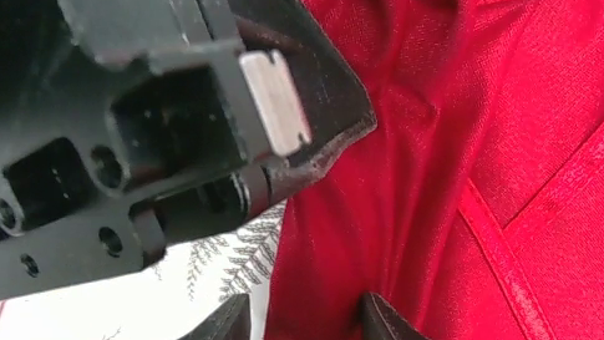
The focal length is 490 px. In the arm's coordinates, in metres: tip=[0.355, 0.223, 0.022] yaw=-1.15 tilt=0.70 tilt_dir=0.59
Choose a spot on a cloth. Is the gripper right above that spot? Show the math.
Cloth: at (521, 206)
Spot straight below the gripper: (304, 306)
Error right in the picture ≈ 0.063 m
Error up in the picture ≈ 0.031 m
Picture right, in the arm's axes = (cos(yaw), sin(yaw)) = (cos(-1.15), sin(-1.15)) = (0.408, -0.913)
Picture up, in the arm's axes = (-sin(yaw), cos(yaw)) = (0.913, 0.408)
Move = error right × picture right + error up × picture up = 0.063 × (0.408, -0.913) + 0.031 × (0.913, 0.408) = (0.054, -0.045) m
New position = tip + move = (0.355, 0.223) + (0.054, -0.045) = (0.409, 0.178) m
Length of the move = √(0.054² + (-0.045)²) = 0.070 m
Lined up (within 0.02 m)? 0.070 ≥ 0.02, so no
